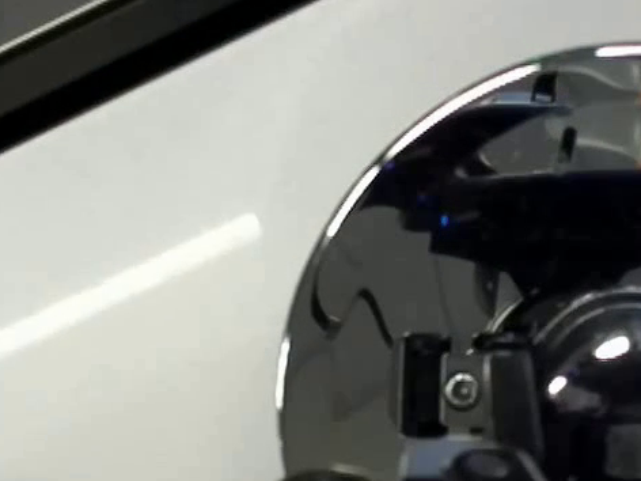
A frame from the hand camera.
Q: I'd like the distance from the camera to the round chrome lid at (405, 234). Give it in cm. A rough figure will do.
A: The round chrome lid at (405, 234) has a depth from the camera of 18 centimetres.
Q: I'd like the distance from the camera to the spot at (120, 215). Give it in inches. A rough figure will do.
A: The estimated depth of the spot at (120, 215) from the camera is 10 inches.
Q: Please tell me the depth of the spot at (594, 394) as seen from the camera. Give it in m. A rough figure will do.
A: Seen from the camera, the spot at (594, 394) lies at a depth of 0.16 metres.
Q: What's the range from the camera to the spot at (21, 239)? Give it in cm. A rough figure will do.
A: Measured from the camera, the spot at (21, 239) is 26 centimetres away.
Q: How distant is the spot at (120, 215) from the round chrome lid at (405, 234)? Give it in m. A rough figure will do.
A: The Euclidean distance from the round chrome lid at (405, 234) to the spot at (120, 215) measures 0.10 metres.
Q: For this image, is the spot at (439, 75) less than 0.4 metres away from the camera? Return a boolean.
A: true
